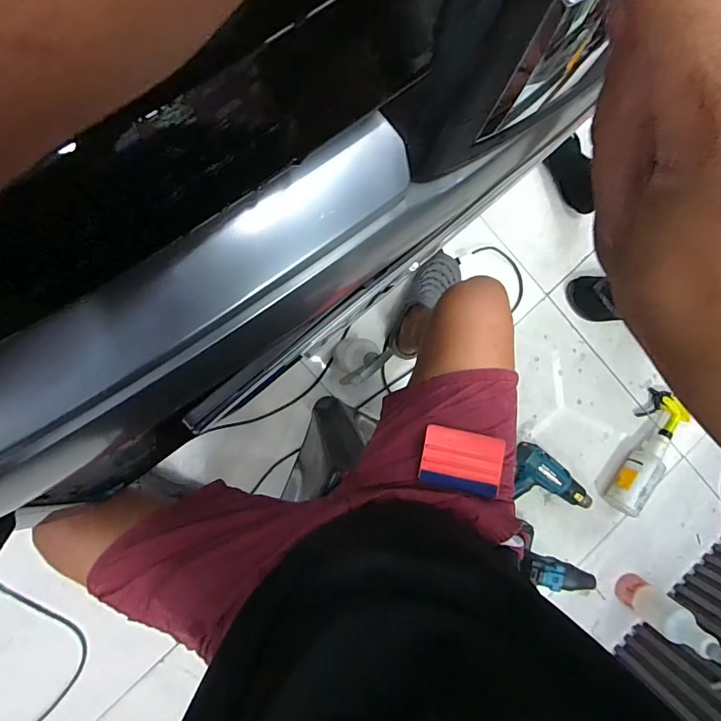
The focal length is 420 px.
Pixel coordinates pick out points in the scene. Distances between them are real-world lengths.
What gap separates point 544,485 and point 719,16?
1.10 meters

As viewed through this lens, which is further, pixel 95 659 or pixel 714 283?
pixel 95 659

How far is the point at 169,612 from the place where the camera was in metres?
0.49

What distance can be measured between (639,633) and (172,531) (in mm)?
1226

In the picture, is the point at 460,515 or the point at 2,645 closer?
the point at 460,515

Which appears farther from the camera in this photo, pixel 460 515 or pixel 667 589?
pixel 667 589

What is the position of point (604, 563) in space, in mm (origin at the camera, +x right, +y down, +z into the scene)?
(642, 534, 1101)

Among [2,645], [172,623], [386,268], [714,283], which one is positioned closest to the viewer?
[714,283]

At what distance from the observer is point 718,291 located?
80 millimetres

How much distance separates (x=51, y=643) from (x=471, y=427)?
1.19 metres

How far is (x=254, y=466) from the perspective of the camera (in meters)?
1.02

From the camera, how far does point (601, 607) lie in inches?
43.51

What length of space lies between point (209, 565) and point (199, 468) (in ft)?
1.79

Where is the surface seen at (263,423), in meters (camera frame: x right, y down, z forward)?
(-0.241, 0.157, 1.041)

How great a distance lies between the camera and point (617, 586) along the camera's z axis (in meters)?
1.09

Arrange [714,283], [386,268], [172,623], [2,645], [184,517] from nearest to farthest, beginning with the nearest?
[714,283] → [386,268] → [172,623] → [184,517] → [2,645]

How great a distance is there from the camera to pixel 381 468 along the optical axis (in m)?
0.55

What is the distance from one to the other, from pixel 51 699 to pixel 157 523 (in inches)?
36.82

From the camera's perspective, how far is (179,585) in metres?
0.49

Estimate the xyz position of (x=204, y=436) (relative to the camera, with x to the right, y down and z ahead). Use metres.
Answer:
(-0.380, 0.186, 1.015)

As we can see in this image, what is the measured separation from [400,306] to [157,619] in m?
0.79

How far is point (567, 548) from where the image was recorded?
1095 mm

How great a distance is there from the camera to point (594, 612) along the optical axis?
1111mm
